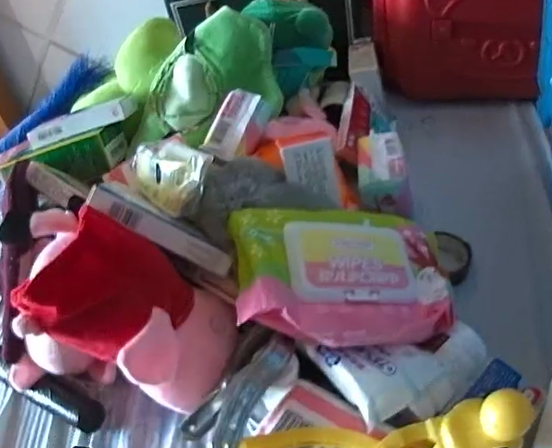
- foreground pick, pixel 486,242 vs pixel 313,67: Pixel 486,242
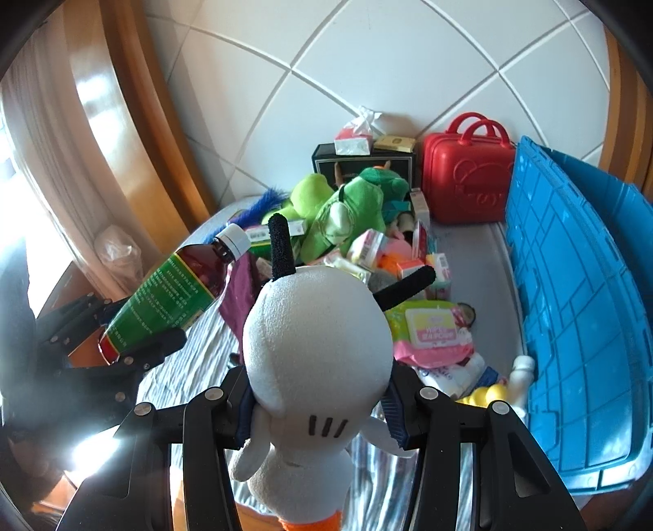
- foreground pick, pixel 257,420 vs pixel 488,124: Pixel 257,420
